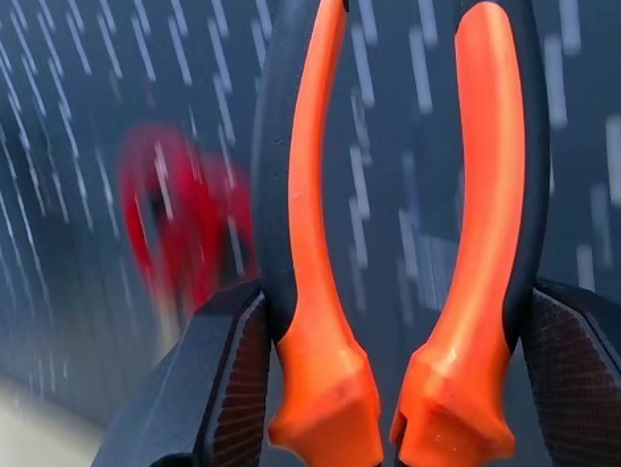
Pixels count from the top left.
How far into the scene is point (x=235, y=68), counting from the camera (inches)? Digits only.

7.5

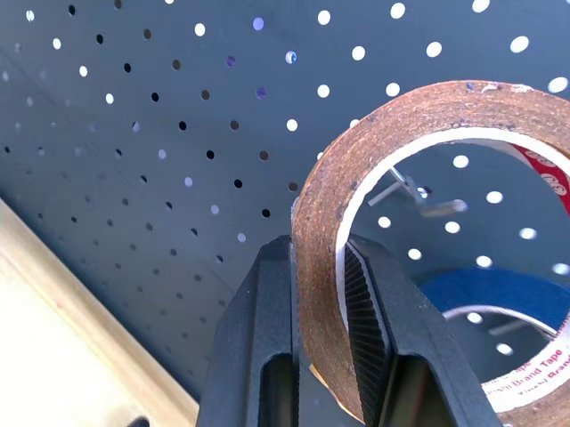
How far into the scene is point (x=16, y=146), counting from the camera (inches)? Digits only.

9.7

